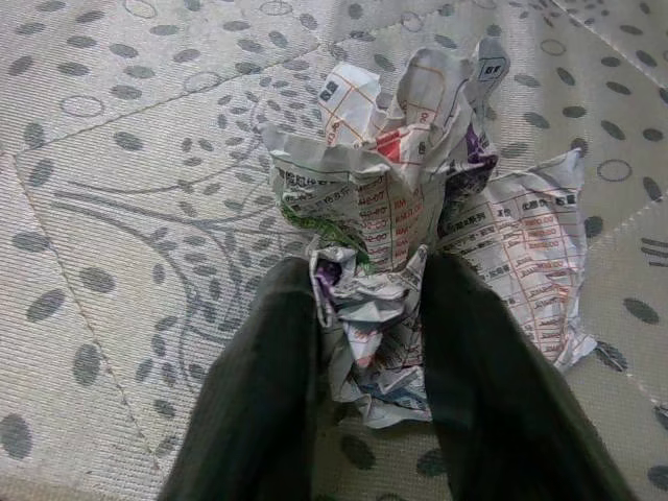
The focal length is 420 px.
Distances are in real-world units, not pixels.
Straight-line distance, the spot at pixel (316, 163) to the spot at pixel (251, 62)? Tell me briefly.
I'd say 8.1 cm.
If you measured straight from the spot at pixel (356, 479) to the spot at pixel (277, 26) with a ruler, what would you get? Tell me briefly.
Somewhere around 14.2 cm.
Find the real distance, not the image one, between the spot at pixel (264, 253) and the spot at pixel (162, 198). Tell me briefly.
Somewhere around 3.2 cm.
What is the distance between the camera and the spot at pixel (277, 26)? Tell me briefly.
Close to 14.9 cm.
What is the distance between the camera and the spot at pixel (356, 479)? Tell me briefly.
8.1 cm from the camera.
